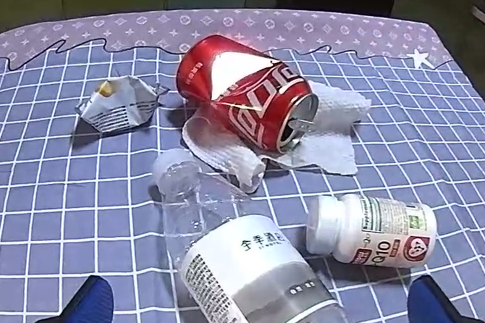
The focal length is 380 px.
Operator: To line the white pill bottle at (371, 231) up horizontally with the red can at (248, 98) in the image, which way should it slide, right or left?
Robot: left
Operator: Drag the white pill bottle at (371, 231) horizontally toward the nearest side edge of the frame. Which of its sides is at the back, right or left?
Robot: left
Operator: In image pixel coordinates, with x growing rightward, does the crumpled wrapper at (121, 107) have a smaller x value than the red can at (248, 98)?
Robot: yes
Operator: Would the white pill bottle at (371, 231) need a longer hook than the white tissue at (334, 138) to pull it in to the camera?
Robot: no
Operator: If the image is read out row by row starting from the top, is the crumpled wrapper at (121, 107) reached before the white pill bottle at (371, 231)?
Robot: yes
